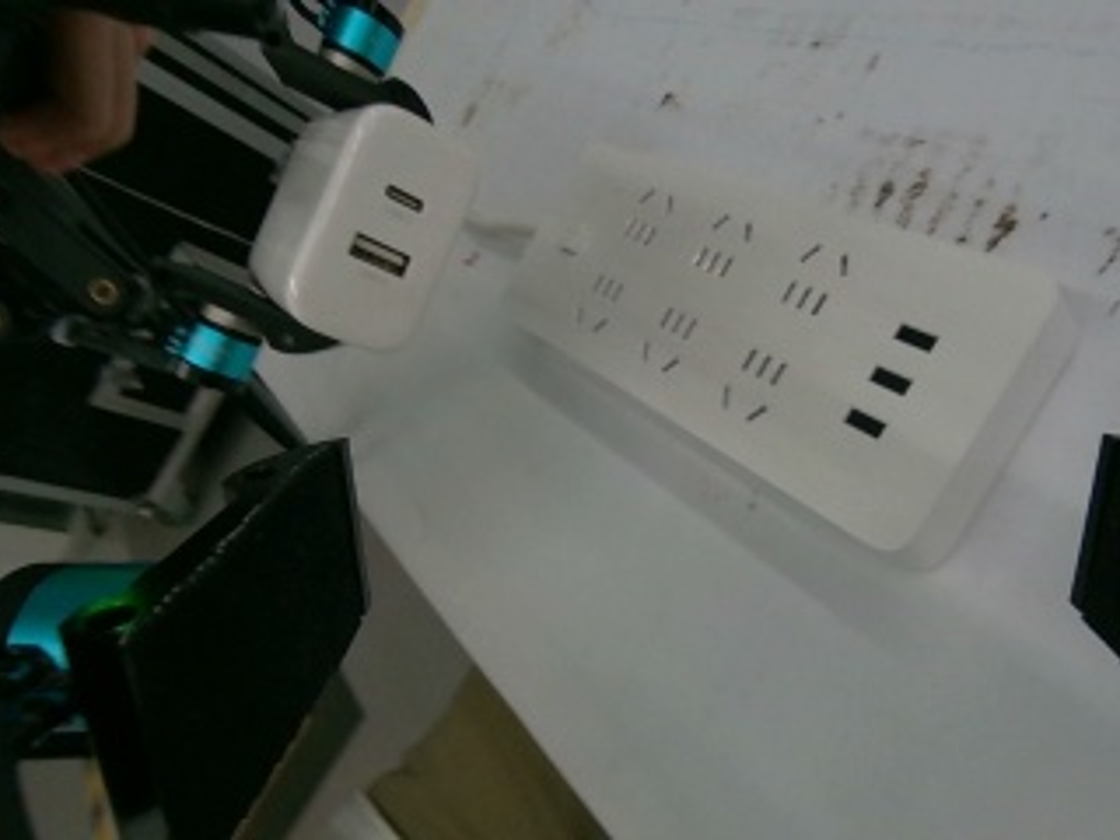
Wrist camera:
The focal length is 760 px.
Identify whichever of the white charger at <372, 201> and the power strip lies farther from the camera.

the power strip

I need the width of the power strip. Round it. Write numbers in words.

eight centimetres

